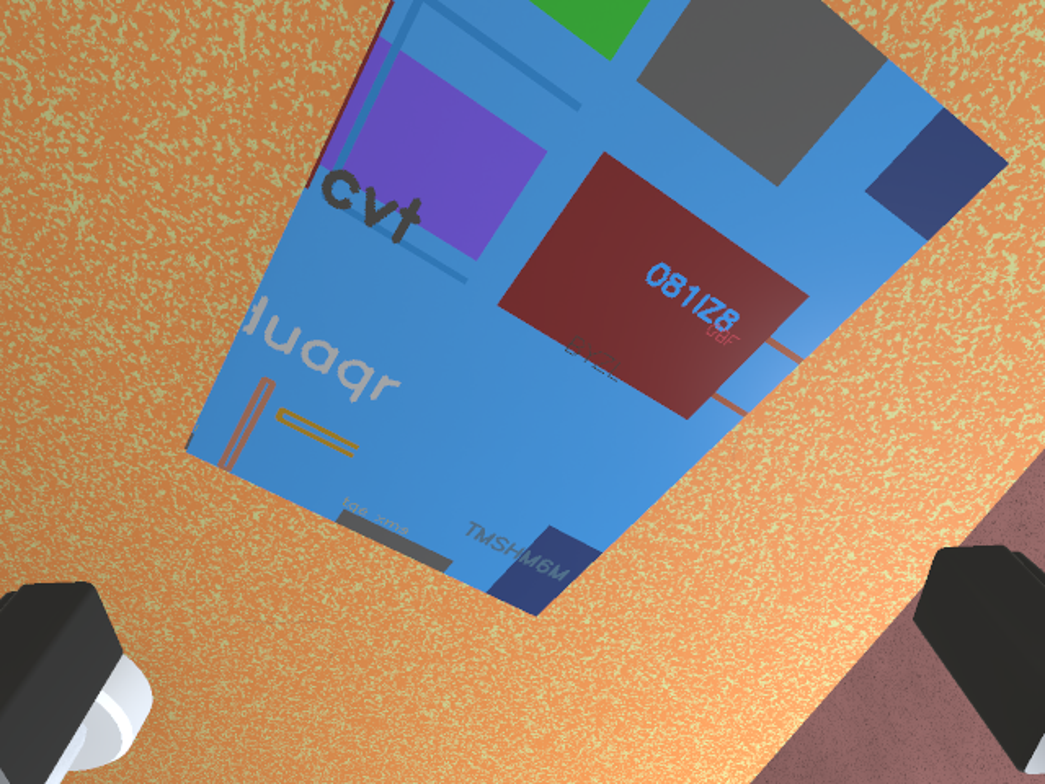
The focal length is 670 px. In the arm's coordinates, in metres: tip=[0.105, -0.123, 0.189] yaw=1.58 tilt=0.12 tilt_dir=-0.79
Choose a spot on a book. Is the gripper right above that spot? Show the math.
Book: at (570, 267)
Spot straight below the gripper: (541, 296)
Offset right in the picture ≈ 0.007 m
Offset up in the picture ≈ 0.007 m
Picture right, in the arm's axes = (cos(yaw), sin(yaw)) = (cos(1.58), sin(1.58)) = (-0.009, 1.000)
Picture up, in the arm's axes = (-sin(yaw), cos(yaw)) = (-1.000, -0.009)
Move = offset right × picture right + offset up × picture up = 0.007 × (-0.009, 1.000) + 0.007 × (-1.000, -0.009) = (-0.007, 0.007) m
Target = tip + move = (0.105, -0.123) + (-0.007, 0.007) = (0.098, -0.116) m
Length of the move = √((-0.007)² + 0.007²) = 0.010 m
Lined up (within 0.02 m)? 0.010 < 0.02, so yes
